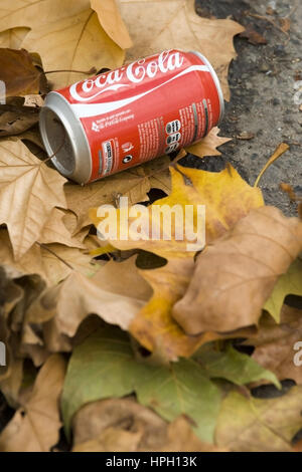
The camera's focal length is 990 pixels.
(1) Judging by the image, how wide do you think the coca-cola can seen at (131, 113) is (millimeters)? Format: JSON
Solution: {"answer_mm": 60}
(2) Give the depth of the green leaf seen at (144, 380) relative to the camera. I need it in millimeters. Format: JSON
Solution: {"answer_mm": 517}
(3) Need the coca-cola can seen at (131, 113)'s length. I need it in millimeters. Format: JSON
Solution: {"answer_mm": 114}
